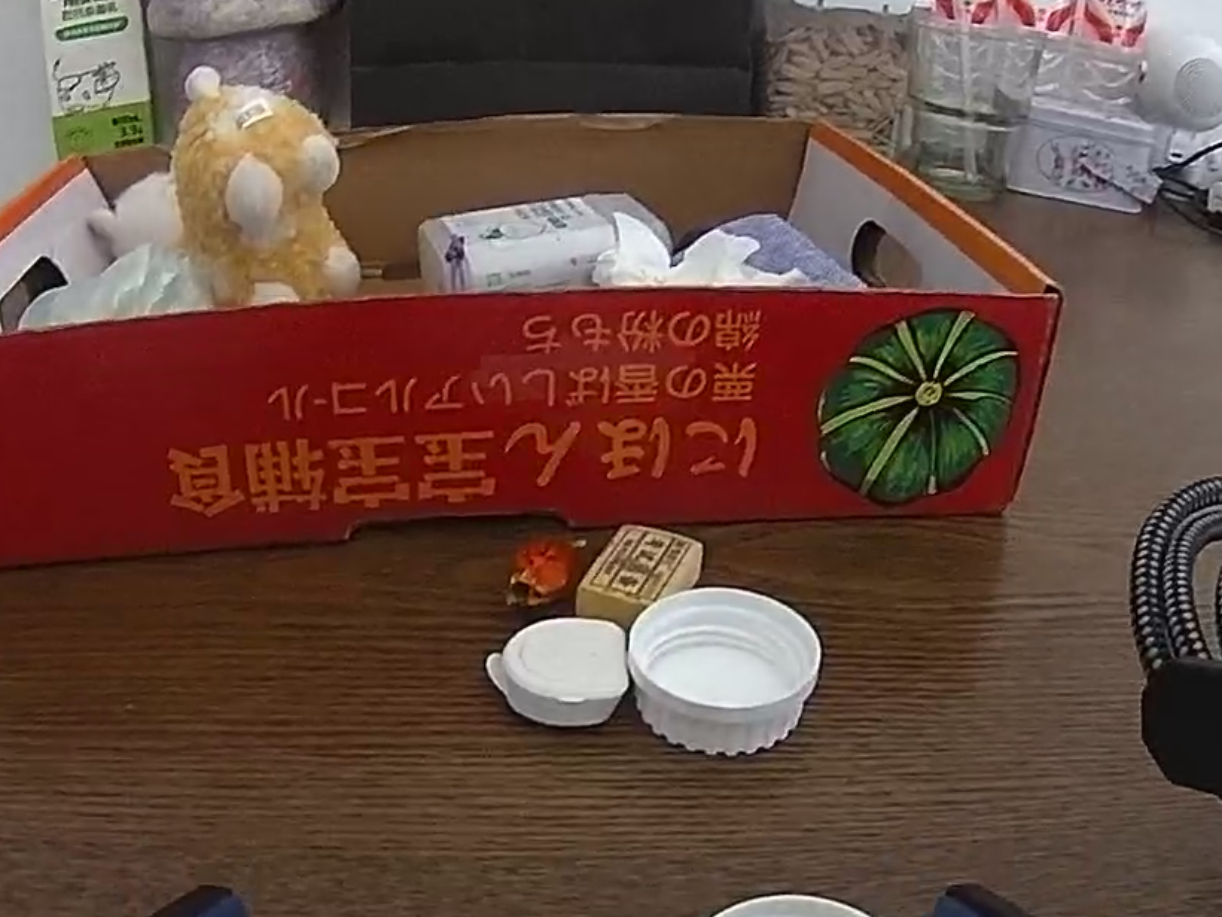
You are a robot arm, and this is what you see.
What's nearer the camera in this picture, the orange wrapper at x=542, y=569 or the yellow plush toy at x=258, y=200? The orange wrapper.
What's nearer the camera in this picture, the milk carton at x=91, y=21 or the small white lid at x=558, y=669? The small white lid.
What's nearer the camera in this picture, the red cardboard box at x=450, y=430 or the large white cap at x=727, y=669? The large white cap.
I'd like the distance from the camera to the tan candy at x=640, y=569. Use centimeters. Around 27.1 centimeters.
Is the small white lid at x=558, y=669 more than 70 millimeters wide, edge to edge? No.
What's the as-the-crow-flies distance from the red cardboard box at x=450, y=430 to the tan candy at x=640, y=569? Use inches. Around 2.4 inches.
